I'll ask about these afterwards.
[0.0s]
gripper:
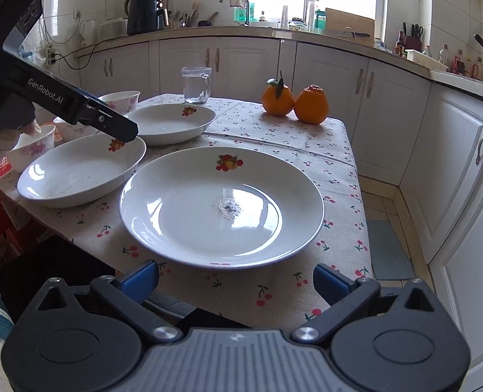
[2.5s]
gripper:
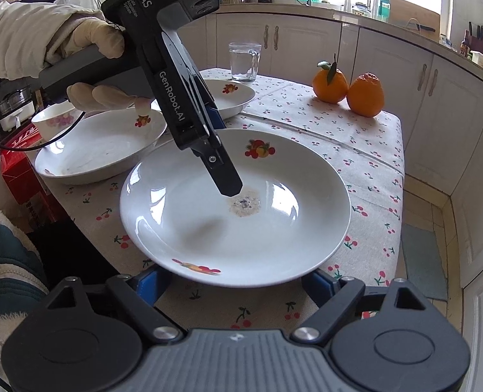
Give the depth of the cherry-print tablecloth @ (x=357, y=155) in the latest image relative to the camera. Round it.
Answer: From where the picture was taken, the cherry-print tablecloth @ (x=357, y=155) in the latest image is about 30 centimeters away.
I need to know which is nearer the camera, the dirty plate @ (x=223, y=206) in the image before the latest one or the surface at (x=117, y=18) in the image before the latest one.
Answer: Between the dirty plate @ (x=223, y=206) in the image before the latest one and the surface at (x=117, y=18) in the image before the latest one, the lens is nearest to the dirty plate @ (x=223, y=206) in the image before the latest one.
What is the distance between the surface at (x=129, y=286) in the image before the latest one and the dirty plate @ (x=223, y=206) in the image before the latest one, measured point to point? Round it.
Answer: The straight-line distance between the surface at (x=129, y=286) in the image before the latest one and the dirty plate @ (x=223, y=206) in the image before the latest one is 15 centimeters.
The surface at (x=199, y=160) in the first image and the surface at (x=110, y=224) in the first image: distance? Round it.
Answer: Measured point to point, the surface at (x=199, y=160) in the first image and the surface at (x=110, y=224) in the first image are 12 centimeters apart.
